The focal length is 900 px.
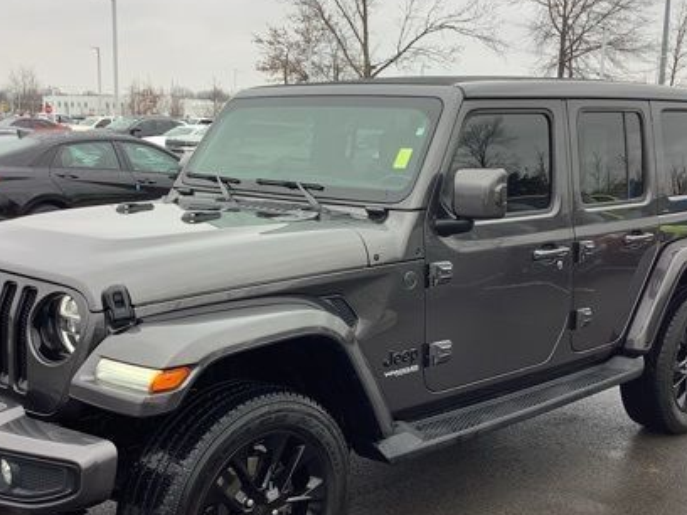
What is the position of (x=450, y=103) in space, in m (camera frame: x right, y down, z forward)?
(0.46, -0.66, 3.88)

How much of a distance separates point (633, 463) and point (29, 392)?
333 centimetres

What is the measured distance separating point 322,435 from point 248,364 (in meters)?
0.38

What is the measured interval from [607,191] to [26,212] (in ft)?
24.2

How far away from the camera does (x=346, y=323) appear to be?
11.0ft

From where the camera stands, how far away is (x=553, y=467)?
482cm

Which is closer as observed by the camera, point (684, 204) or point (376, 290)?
point (376, 290)

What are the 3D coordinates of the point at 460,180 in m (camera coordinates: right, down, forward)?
(0.46, -0.30, 3.56)

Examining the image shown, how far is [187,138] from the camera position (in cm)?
2976

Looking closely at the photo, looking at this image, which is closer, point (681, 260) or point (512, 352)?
point (512, 352)

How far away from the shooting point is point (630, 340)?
15.5ft

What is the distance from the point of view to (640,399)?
5.16 metres

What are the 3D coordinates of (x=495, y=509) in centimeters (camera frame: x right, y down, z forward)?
(73, 121, 424)

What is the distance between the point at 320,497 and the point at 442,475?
1.54 m

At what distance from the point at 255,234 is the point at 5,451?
116cm

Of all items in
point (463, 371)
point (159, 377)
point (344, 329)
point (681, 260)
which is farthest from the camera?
point (681, 260)

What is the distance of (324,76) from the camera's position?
24061 mm

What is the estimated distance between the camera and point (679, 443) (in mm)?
5210

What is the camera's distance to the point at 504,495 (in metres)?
4.41

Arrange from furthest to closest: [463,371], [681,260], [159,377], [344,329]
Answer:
[681,260], [463,371], [344,329], [159,377]

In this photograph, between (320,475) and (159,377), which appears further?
(320,475)

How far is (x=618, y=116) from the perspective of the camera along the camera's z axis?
15.5 ft

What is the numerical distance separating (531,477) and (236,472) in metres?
2.13
